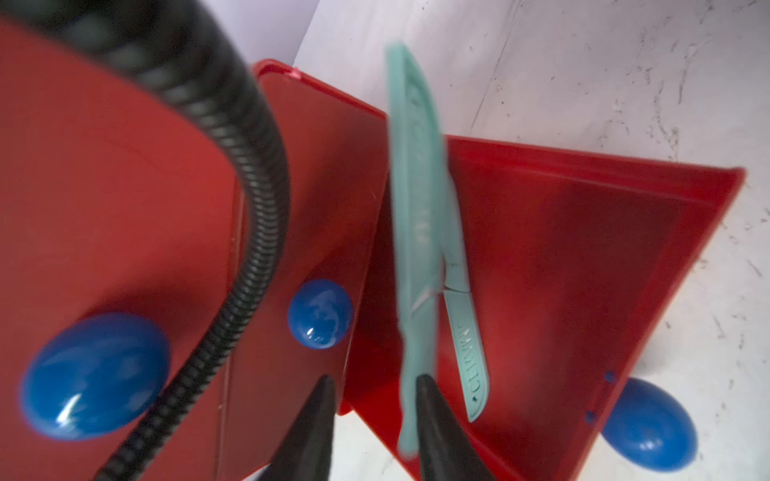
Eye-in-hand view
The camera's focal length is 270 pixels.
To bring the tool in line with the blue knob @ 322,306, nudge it left.
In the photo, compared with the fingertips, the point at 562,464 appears lower.
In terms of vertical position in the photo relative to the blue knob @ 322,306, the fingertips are further down.
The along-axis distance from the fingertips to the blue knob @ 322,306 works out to 0.02 m.
